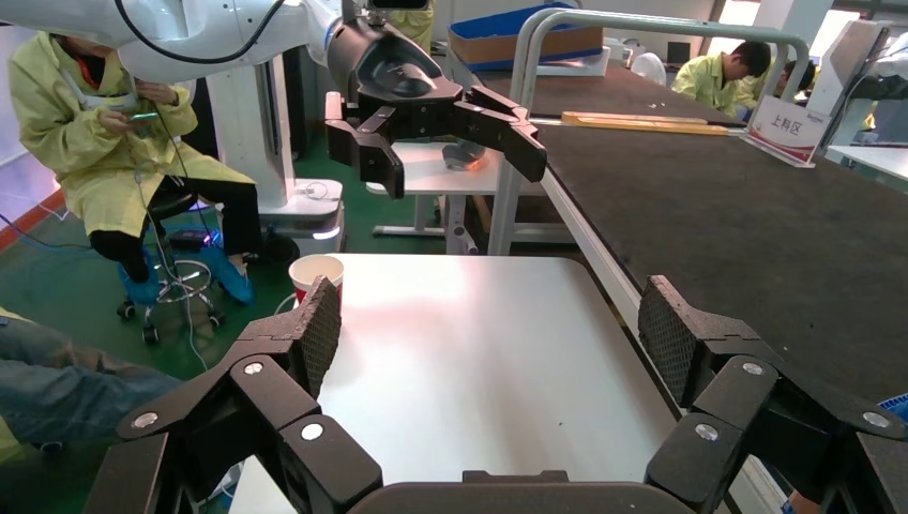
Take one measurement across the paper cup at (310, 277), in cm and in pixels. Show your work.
Physical size ≈ 8.4 cm
Endpoints: (291, 280), (343, 273)
Size in the image = √((343 - 291)² + (280 - 273)²) = 52 px
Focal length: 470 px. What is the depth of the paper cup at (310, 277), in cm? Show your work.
Distance from the camera = focal length · physical size / size in the image = 470 · 8.4 / 52 = 75.9 cm
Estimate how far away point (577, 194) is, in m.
0.83
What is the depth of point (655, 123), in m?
1.25
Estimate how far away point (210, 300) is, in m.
2.06
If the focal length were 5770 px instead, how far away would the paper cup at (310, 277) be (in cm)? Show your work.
Distance from the camera = focal length · physical size / size in the image = 5770 · 8.4 / 52 = 932.1 cm
